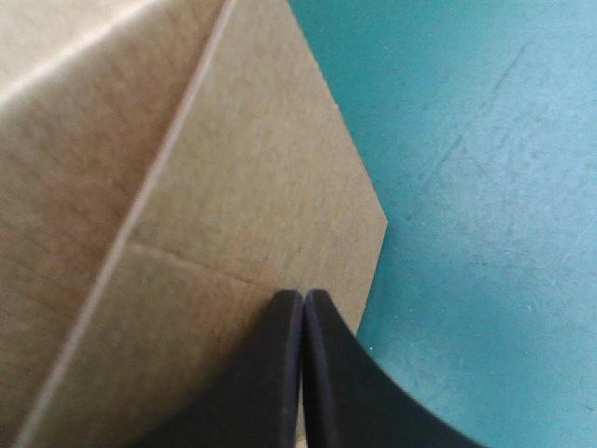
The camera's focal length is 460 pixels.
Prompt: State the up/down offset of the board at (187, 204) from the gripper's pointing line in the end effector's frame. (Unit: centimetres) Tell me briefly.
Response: 4.5 centimetres up in the tool frame.

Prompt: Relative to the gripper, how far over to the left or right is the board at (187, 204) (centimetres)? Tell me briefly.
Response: Something like 2.0 centimetres left.

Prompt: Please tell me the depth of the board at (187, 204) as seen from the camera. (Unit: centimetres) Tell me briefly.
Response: 8.0 centimetres or so.

